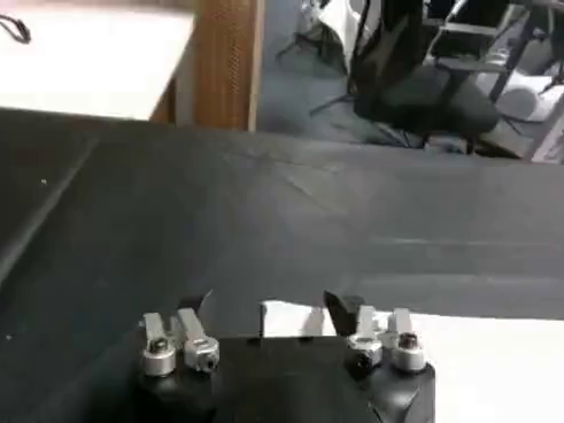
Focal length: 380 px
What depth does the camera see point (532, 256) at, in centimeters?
30.5 cm
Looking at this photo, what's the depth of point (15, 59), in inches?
19.1 in
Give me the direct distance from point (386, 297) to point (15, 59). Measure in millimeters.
553 mm
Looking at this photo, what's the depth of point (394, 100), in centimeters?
138.6 cm
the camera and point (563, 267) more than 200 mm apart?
yep
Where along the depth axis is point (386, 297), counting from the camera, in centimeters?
25.4 cm
